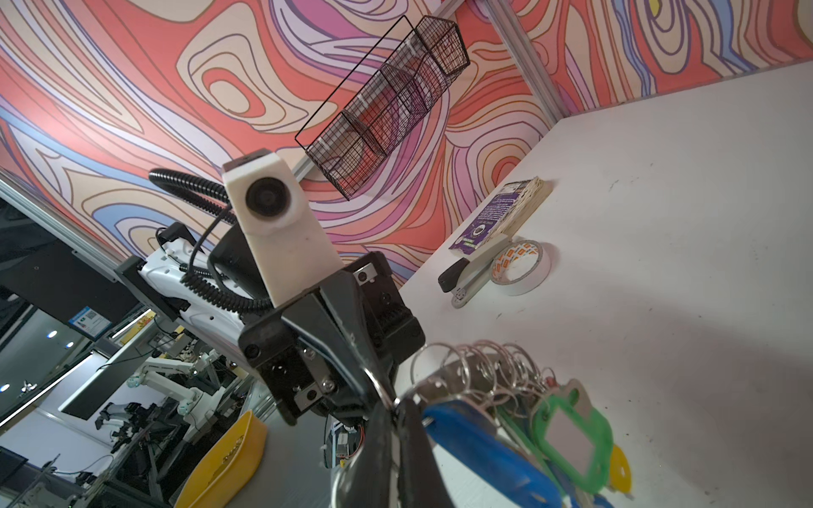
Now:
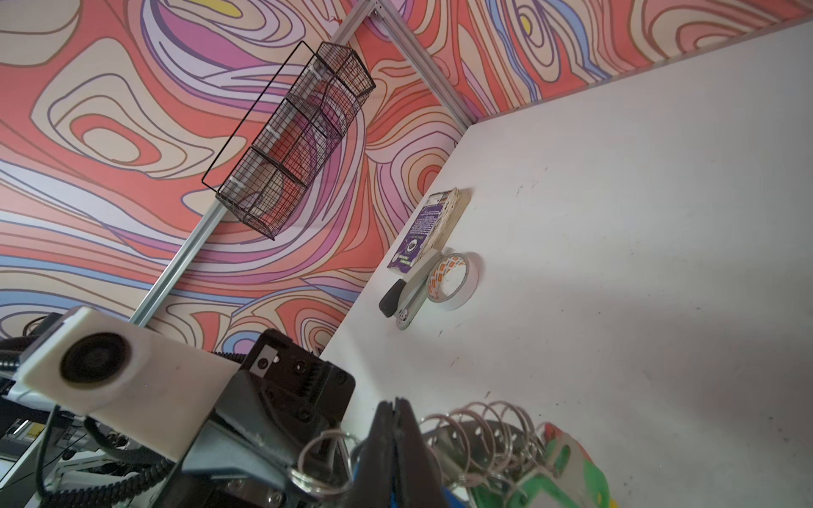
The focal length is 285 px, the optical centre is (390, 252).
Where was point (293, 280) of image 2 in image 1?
[355, 246]
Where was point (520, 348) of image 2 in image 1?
[591, 340]
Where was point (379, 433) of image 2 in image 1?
on the gripper
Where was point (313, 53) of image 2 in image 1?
[411, 28]
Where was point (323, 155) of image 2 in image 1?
[404, 130]
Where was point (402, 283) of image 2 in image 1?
[464, 262]
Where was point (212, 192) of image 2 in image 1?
[302, 150]
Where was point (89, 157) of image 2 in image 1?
[211, 104]
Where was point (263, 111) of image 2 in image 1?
[356, 81]
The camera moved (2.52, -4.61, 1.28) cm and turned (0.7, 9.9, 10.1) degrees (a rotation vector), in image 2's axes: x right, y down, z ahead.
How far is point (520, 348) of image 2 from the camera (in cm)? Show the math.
Same point in image 1: (591, 340)
Lens distortion: small
Corrected for the turn = (591, 340) rotated by (-0.7, -9.9, -10.1) degrees = (536, 306)
Disparity in y = 306 - 348 = -42 px
Pixels from centre = 306 - 252 = 54 px
Depth = (focal length * move down - pixels from centre * move ahead) / disparity = (285 * (-4.61) - 54 * 1.28) / (-42) = (-1313.85 - 69.12) / (-42) = -1382.97 / (-42) = 32.9 cm
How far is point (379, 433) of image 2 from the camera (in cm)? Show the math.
Same point in image 1: it moves with the camera, so can't triangulate
Depth by eye: about 7.6 cm
